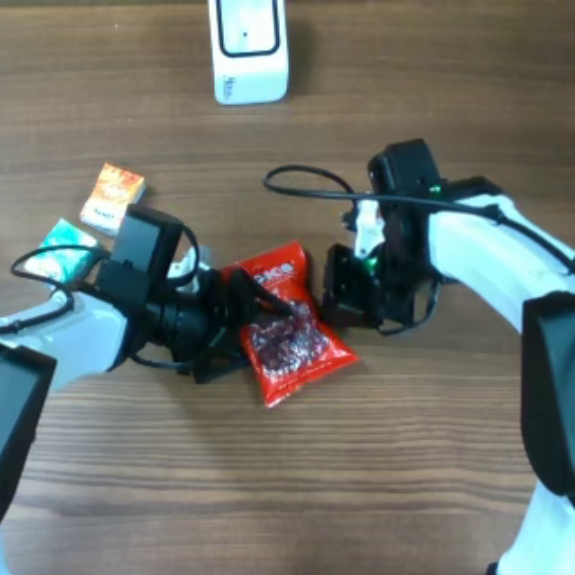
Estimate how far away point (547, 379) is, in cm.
49.2
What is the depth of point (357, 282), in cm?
82.9
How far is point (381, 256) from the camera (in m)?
0.799
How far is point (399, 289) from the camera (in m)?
0.798
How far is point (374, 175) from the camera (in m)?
0.799
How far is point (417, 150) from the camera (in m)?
0.765
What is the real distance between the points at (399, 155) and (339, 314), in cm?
17.3
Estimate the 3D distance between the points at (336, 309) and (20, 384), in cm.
42.5
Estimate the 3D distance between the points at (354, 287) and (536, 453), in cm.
33.3
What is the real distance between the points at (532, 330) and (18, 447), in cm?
31.7
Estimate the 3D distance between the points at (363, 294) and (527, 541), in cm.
29.2
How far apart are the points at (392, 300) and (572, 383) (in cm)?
33.7
